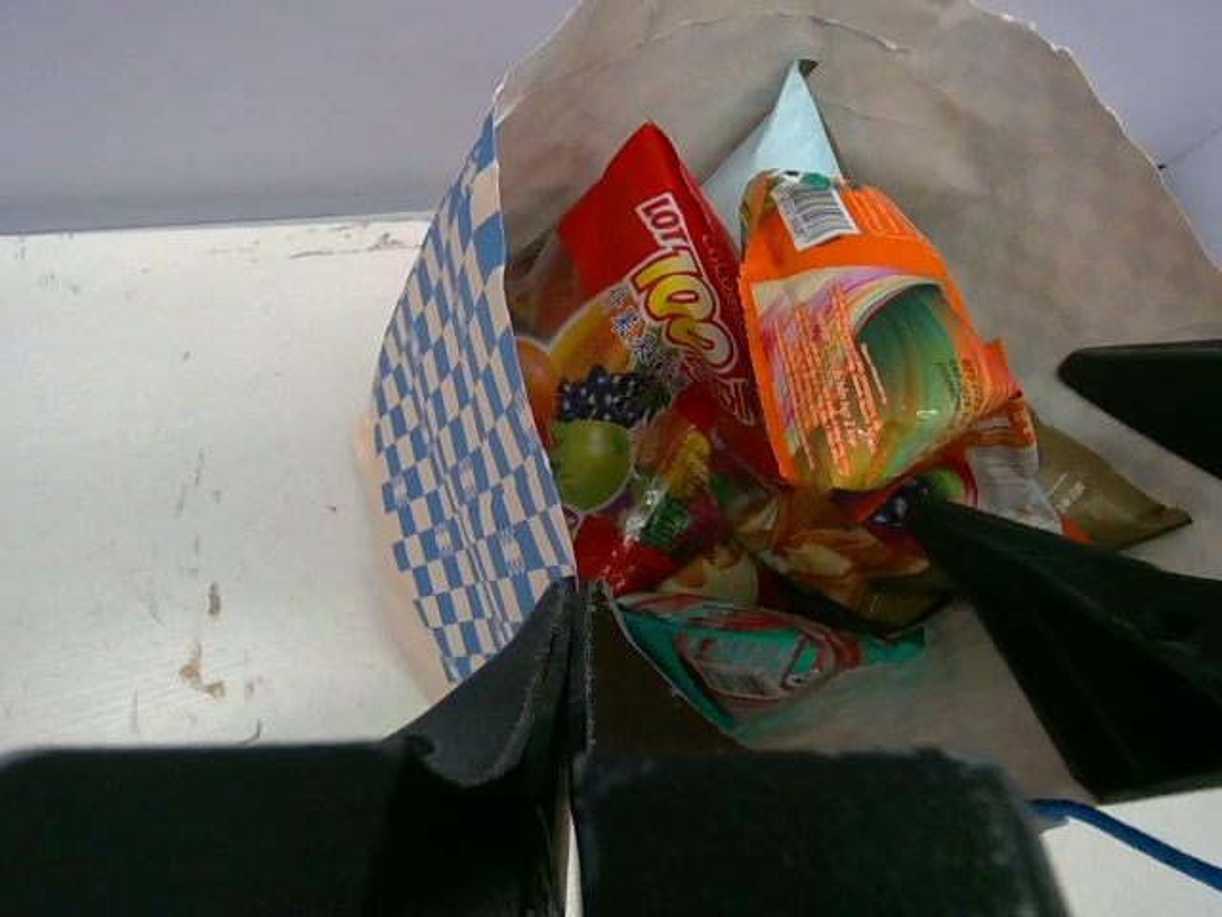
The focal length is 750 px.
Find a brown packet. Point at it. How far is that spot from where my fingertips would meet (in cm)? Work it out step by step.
Where the fingertips would meet: at (582, 587), depth ≈ 14.8 cm
Brown packet: at (1114, 514), depth ≈ 27.0 cm
Forward = object depth − fingertip depth = 27.0 − 14.8 = 12.2 cm
Right of the fingertips ≈ 18.8 cm
Down from the fingertips ≈ -0.6 cm
Distance = √(forward² + right² + down²) = √(12.2² + 18.8² + (-0.6)²) = 22.4 cm
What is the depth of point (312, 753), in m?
0.03
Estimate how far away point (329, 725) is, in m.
0.35
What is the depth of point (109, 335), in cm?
37.0
